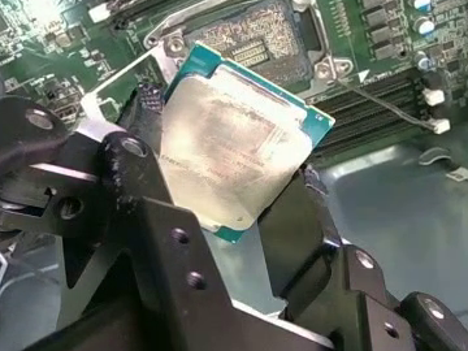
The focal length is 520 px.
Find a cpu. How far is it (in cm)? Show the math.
Location: (232, 147)
Opposite edges: (167, 88), (285, 186)
Apparent size = sqrt((285 - 167)**2 + (186 - 88)**2) = 153 px
Real size ~ 4.4 cm
Depth = focal length * real size / apparent size = 520 * 4.4 / 153 = 15.0 cm
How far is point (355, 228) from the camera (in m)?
0.287
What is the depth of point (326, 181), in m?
0.327
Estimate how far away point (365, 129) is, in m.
0.314
